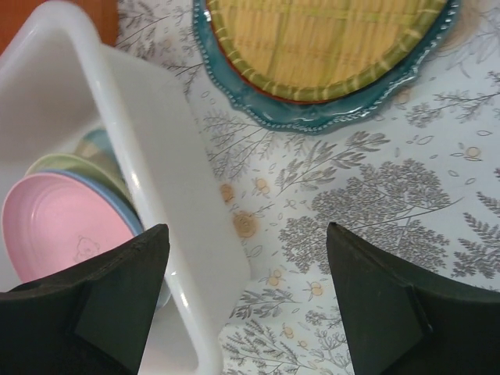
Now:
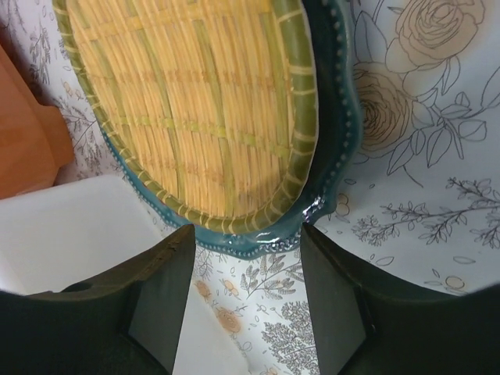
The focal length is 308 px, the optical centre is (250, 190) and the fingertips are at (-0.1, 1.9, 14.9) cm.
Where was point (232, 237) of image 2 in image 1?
[308, 113]
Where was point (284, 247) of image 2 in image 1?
[360, 114]
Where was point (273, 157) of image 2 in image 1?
[393, 27]
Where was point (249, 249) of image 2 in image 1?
[322, 123]
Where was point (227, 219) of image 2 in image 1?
[320, 88]
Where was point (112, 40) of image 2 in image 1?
out of view
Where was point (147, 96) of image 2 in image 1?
out of view
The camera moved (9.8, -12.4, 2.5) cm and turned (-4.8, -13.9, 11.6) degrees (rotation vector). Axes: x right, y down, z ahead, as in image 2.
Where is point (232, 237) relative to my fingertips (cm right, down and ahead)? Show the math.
Match in image 1: (308, 113)
Lens distortion: small
Corrected for the turn = (308, 113) rotated by (4.8, 13.9, -11.6) degrees = (371, 59)
Shift in y = 59 - 237 = -178 px
Pixels from centre = 59 - 190 = -131 px
Depth = (focal length * move down - pixels from centre * move ahead) / shift = (308 * (-12.4) - (-131) * 2.5) / (-178) = (-3819.2 - (-327.5)) / (-178) = -3491.7 / (-178) = 19.6 cm
Right of the camera = (x - centre x) * depth / focal length = (232 - 250) * 19.6 / 308 = -1.1 cm
Down from the camera = (y - centre y) * depth / focal length = (237 - 190) * 19.6 / 308 = 3.0 cm
Offset = (right, down, depth) - fingertips = (-1.1, 3.0, 19.6) - (-0.1, 1.9, 14.9) = (-1.0, 1.1, 4.7) cm
Between the fingers? no
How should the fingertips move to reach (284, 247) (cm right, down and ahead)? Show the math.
Match in image 1: (360, 114)
Lens distortion: small
Corrected for the turn = (360, 114) rotated by (4.8, 13.9, -11.6) degrees = (434, 42)
Shift in y = 42 - 247 = -205 px
Pixels from centre = 42 - 190 = -148 px
Depth = (focal length * move down - pixels from centre * move ahead) / shift = (308 * (-12.4) - (-148) * 2.5) / (-205) = (-3819.2 - (-370)) / (-205) = -3449.2 / (-205) = 16.8 cm
Right of the camera = (x - centre x) * depth / focal length = (284 - 250) * 16.8 / 308 = 1.9 cm
Down from the camera = (y - centre y) * depth / focal length = (247 - 190) * 16.8 / 308 = 3.1 cm
Offset = (right, down, depth) - fingertips = (1.9, 3.1, 16.8) - (-0.1, 1.9, 14.9) = (2.0, 1.2, 1.9) cm
Between the fingers? no
